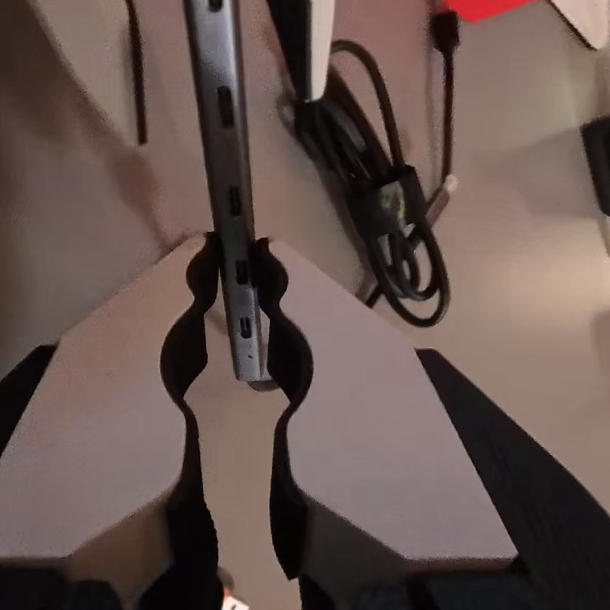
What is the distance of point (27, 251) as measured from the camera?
167mm

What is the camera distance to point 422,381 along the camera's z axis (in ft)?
0.30

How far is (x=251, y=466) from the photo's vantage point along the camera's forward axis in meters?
0.22

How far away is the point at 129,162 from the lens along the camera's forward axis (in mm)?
194

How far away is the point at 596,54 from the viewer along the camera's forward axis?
1.594 ft

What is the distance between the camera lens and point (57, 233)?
17.4cm

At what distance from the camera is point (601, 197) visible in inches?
17.88

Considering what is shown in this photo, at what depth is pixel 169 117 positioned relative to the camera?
206 millimetres

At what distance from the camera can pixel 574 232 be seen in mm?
429
